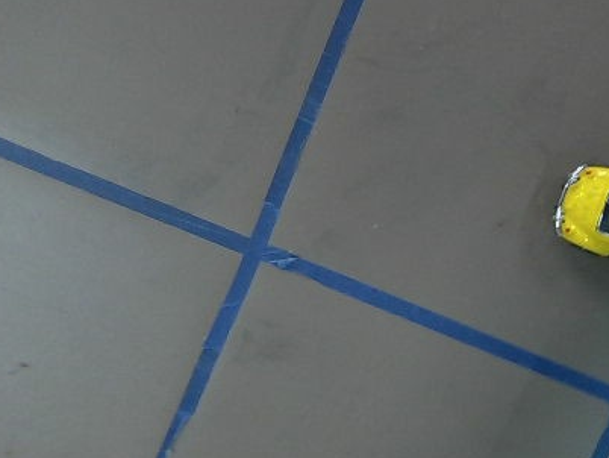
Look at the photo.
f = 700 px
I need to know if the surface at (x=174, y=304) is closer than 70 cm to the camera. Answer yes or no.
yes
Not the pixel distance, the real one: how far is the surface at (x=173, y=457) from the surface at (x=174, y=304)? Answer in cm.
9.0 cm
Can you tell how far the surface at (x=6, y=223) is from the camera? Answer in cm.
40.4 cm
